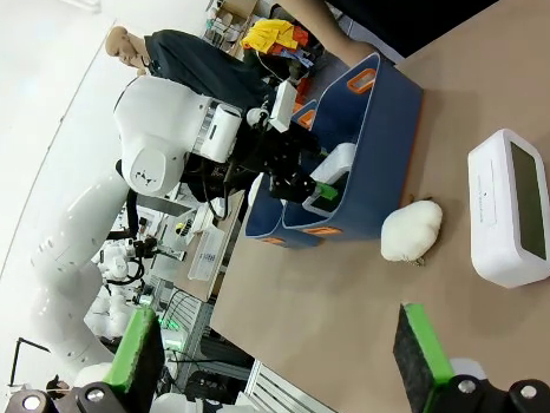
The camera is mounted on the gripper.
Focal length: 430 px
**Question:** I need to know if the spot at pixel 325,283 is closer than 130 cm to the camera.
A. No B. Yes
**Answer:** B.

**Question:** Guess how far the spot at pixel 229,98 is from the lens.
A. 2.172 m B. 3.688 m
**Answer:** A.

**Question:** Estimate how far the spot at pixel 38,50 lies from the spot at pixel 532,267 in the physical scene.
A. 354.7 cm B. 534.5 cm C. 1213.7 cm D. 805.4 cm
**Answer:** B.

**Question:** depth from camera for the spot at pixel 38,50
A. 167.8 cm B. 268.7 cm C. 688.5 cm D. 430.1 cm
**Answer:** D.

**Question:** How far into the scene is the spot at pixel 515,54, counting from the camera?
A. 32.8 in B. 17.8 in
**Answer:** B.

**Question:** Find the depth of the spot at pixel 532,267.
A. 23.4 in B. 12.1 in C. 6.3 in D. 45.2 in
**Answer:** B.

